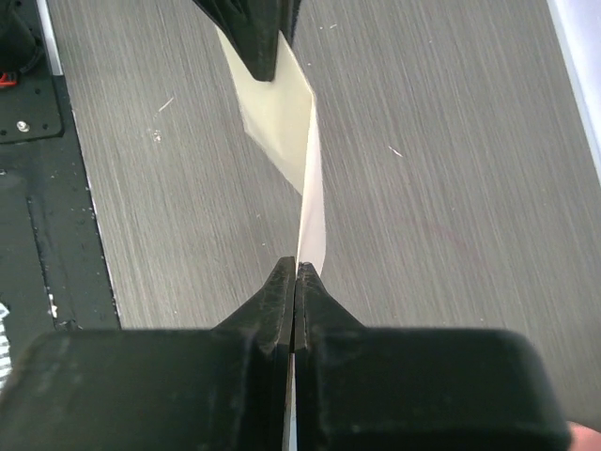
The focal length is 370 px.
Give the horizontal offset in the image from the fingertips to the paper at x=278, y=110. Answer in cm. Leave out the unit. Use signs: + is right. -1.0
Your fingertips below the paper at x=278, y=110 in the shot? yes
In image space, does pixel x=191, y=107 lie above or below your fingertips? above
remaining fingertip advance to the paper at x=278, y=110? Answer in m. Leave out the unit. 0.088
